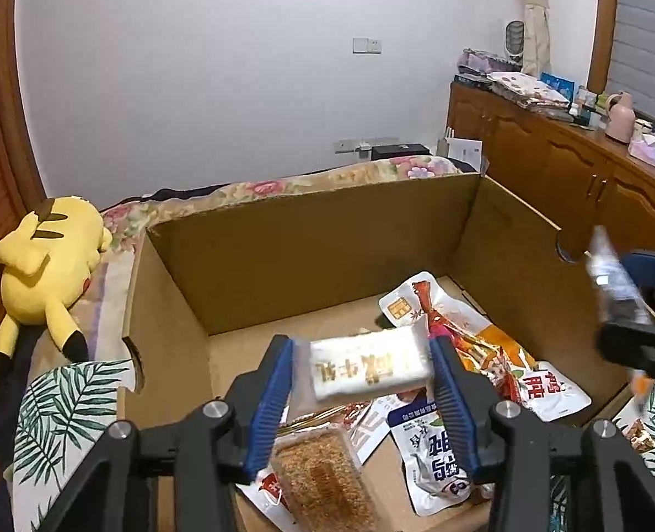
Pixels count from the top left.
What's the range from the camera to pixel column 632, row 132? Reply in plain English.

94.7 cm from the camera.

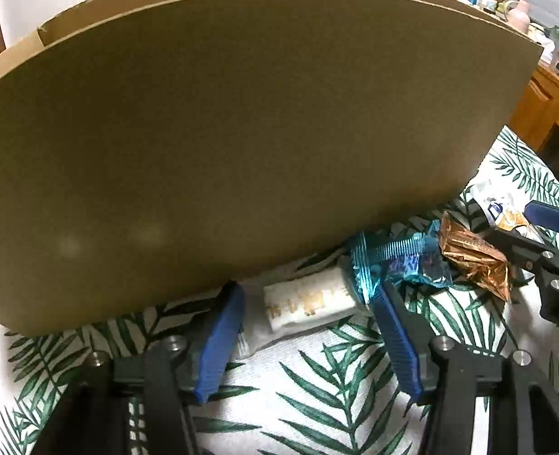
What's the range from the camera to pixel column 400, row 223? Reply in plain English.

15.5 cm from the camera.

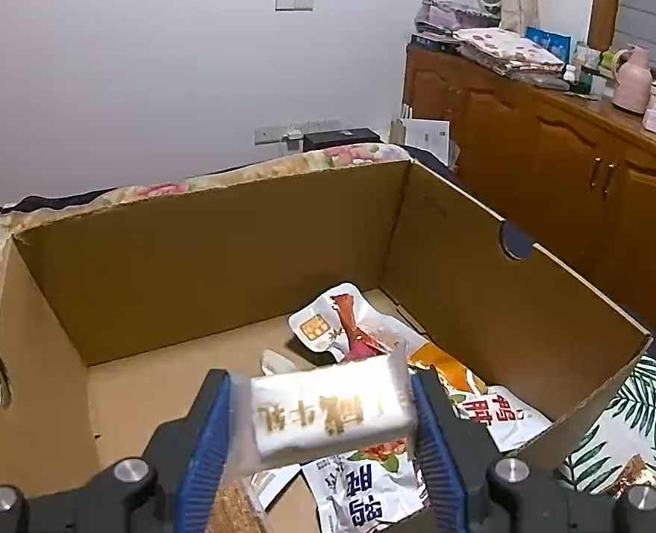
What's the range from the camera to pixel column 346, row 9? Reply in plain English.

181.1 cm from the camera.

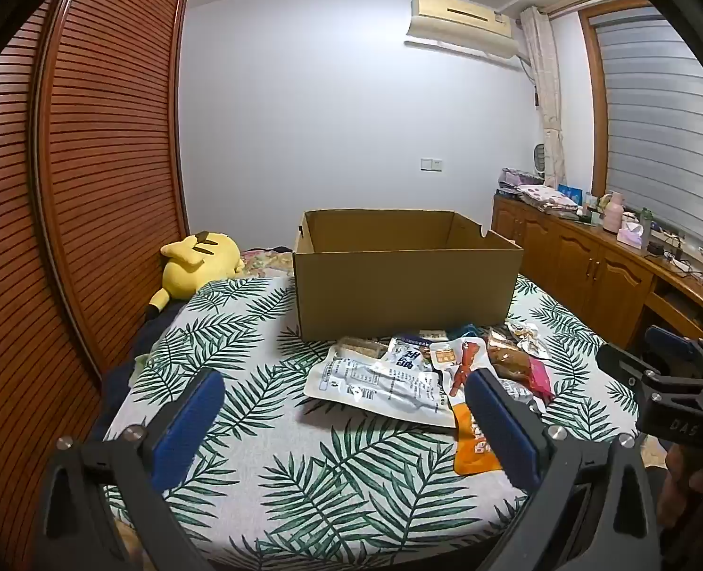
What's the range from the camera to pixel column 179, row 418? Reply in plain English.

7.1 cm from the camera.

